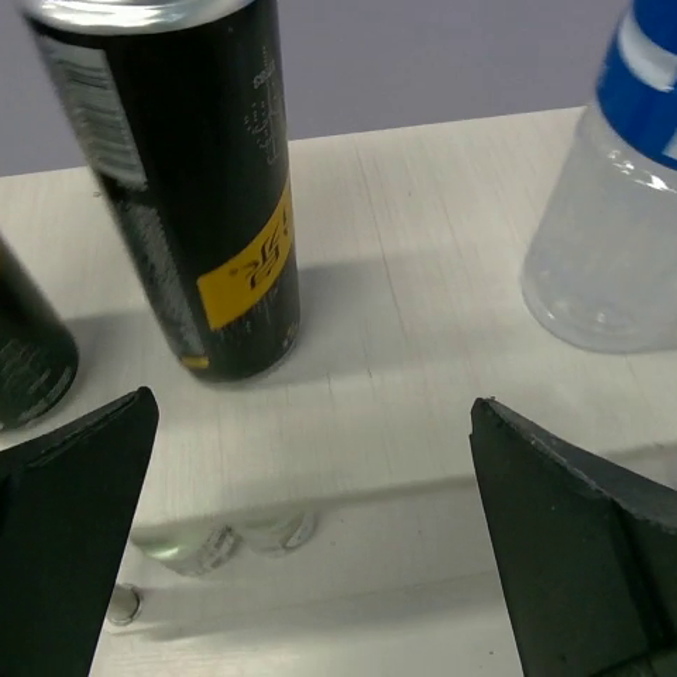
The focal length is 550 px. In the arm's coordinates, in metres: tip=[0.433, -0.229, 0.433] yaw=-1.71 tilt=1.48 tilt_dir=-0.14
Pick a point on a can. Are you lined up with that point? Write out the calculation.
Can: at (168, 85)
Spot straight below the gripper: (317, 490)
Gap right in the picture: about -0.030 m
Gap up in the picture: about 0.043 m
Picture right, in the arm's axes = (cos(yaw), sin(yaw)) = (cos(-1.71), sin(-1.71)) = (-0.139, -0.990)
Picture up, in the arm's axes = (-sin(yaw), cos(yaw)) = (0.990, -0.139)
Move = gap right * picture right + gap up * picture up = -0.030 * (-0.139, -0.990) + 0.043 * (0.990, -0.139) = (0.047, 0.024) m
Goal = tip + move = (0.433, -0.229) + (0.047, 0.024) = (0.480, -0.205) m
Distance to move = sqrt(0.047^2 + 0.024^2) = 0.053 m
Lined up (within 0.02 m)? 0.053 >= 0.02, so no
